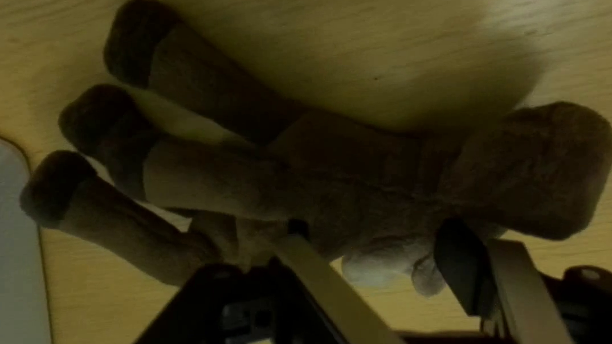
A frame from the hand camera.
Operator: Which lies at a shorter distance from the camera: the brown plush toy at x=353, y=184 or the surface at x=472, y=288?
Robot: The surface at x=472, y=288
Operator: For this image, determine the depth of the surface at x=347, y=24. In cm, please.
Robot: 15.8 cm
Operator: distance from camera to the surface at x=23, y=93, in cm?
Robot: 19.2 cm
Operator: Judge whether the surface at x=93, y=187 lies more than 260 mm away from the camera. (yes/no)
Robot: No
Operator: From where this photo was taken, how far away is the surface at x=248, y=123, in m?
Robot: 0.171 m
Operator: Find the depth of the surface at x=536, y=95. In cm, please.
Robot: 16.8 cm
